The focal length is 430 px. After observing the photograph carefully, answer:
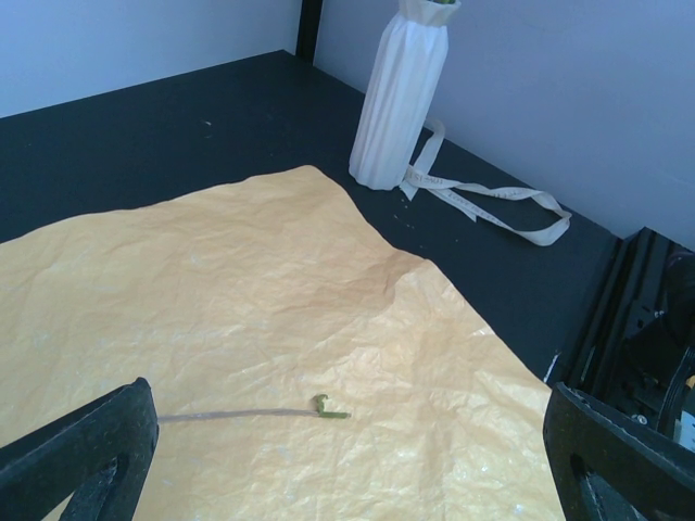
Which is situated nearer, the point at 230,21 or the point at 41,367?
the point at 41,367

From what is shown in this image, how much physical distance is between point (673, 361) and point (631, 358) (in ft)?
0.140

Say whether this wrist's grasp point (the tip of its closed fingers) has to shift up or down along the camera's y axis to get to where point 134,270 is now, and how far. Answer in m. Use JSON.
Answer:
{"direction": "up", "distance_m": 0.026}

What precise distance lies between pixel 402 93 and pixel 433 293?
0.235 metres

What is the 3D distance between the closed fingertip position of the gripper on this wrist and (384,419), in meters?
0.294

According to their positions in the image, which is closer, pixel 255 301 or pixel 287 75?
pixel 255 301

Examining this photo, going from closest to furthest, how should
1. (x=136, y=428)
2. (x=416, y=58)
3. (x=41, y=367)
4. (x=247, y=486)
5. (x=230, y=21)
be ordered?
(x=136, y=428) → (x=247, y=486) → (x=41, y=367) → (x=416, y=58) → (x=230, y=21)

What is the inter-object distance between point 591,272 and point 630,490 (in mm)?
586

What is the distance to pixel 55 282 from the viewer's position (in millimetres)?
388

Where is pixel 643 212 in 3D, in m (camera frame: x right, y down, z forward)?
(0.473, -0.083, 0.679)

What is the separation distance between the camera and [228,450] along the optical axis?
0.325 m

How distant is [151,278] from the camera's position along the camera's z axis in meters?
0.415

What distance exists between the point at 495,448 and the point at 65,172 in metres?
0.545

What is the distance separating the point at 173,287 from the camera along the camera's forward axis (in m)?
0.414

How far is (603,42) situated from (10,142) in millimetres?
793

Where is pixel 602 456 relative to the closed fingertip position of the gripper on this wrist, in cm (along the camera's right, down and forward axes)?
(4.4, 0.1, -2.1)

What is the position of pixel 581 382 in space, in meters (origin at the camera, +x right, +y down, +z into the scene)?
(0.246, 0.126, 0.448)

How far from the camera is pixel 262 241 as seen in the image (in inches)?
18.86

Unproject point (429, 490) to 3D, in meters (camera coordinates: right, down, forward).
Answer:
(0.063, 0.181, 0.337)

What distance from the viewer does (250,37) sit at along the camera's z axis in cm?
77.9

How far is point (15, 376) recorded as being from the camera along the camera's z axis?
0.327 metres

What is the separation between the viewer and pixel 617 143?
2.138ft

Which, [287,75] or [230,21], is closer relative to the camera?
[230,21]

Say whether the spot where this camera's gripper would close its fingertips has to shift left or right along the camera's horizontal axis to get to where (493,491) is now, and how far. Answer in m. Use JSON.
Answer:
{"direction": "right", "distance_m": 0.117}

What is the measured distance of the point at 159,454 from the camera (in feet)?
1.023

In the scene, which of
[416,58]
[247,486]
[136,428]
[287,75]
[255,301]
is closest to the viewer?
[136,428]
